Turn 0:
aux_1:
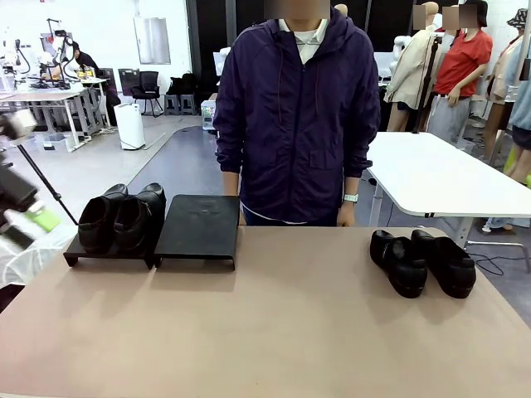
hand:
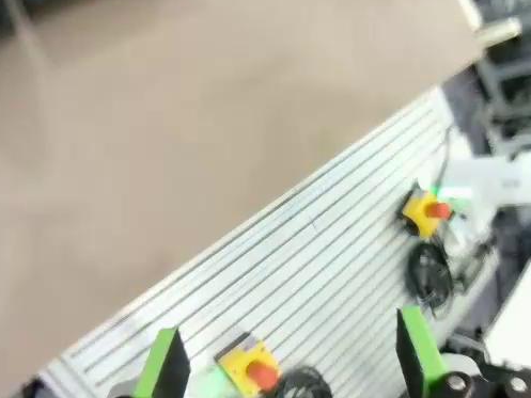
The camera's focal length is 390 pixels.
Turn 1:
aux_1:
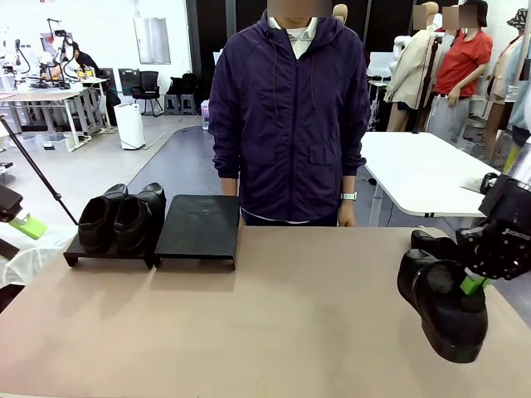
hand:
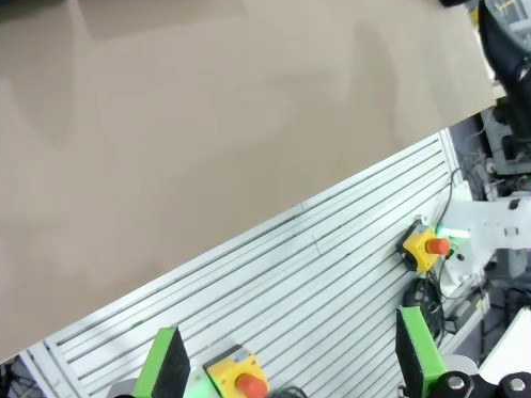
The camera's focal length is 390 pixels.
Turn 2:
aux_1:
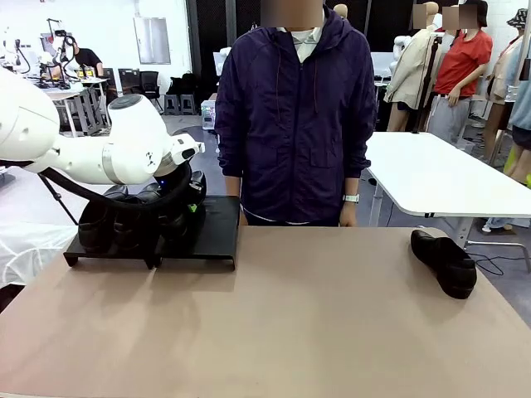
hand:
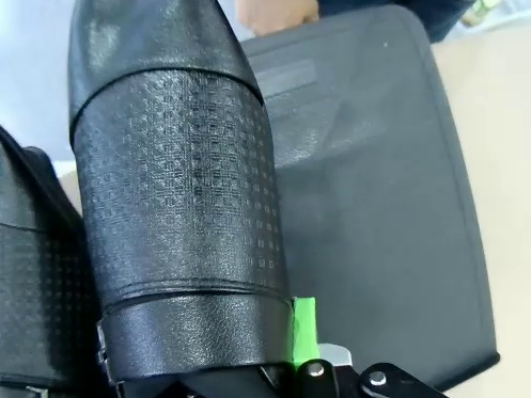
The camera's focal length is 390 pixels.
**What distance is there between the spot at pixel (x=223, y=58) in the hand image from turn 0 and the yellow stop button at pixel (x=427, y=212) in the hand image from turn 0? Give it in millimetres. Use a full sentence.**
The direct distance between the spot at pixel (x=223, y=58) in the hand image from turn 0 and the yellow stop button at pixel (x=427, y=212) in the hand image from turn 0 works out to 534 mm.

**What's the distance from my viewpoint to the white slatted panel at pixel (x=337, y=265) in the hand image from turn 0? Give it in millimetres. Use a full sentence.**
The estimated depth of the white slatted panel at pixel (x=337, y=265) in the hand image from turn 0 from the camera is 737 mm.

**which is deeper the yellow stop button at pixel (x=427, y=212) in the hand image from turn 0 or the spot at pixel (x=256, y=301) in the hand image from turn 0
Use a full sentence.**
For the yellow stop button at pixel (x=427, y=212) in the hand image from turn 0 versus the spot at pixel (x=256, y=301) in the hand image from turn 0, the deeper object is the yellow stop button at pixel (x=427, y=212) in the hand image from turn 0.

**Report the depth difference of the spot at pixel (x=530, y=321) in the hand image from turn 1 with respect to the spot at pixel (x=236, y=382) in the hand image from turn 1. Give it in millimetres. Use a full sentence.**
The difference in camera distance, the spot at pixel (x=530, y=321) in the hand image from turn 1 minus the spot at pixel (x=236, y=382) in the hand image from turn 1, is 452 mm.

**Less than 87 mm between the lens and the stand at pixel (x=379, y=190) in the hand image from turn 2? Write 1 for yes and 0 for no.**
0

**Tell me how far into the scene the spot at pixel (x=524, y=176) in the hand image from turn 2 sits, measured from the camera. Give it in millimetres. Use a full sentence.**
From where the picture was taken, the spot at pixel (x=524, y=176) in the hand image from turn 2 is about 306 mm away.

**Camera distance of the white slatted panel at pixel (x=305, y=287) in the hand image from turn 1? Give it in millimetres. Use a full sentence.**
Looking through the camera, the white slatted panel at pixel (x=305, y=287) in the hand image from turn 1 is about 692 mm away.

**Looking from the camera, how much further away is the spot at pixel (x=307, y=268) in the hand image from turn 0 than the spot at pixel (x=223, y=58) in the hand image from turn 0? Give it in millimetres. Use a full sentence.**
Relative to the camera, the spot at pixel (x=307, y=268) in the hand image from turn 0 is deeper than the spot at pixel (x=223, y=58) in the hand image from turn 0 by 217 mm.

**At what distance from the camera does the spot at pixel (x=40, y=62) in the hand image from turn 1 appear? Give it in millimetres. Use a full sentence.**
From where the picture was taken, the spot at pixel (x=40, y=62) in the hand image from turn 1 is about 361 mm away.

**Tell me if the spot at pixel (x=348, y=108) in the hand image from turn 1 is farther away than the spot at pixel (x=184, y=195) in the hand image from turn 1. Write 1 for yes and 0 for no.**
1

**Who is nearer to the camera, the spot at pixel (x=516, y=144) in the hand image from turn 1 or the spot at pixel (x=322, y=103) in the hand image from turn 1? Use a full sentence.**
In the depth comparison of the spot at pixel (x=516, y=144) in the hand image from turn 1 and the spot at pixel (x=322, y=103) in the hand image from turn 1, the closer one is the spot at pixel (x=322, y=103) in the hand image from turn 1.

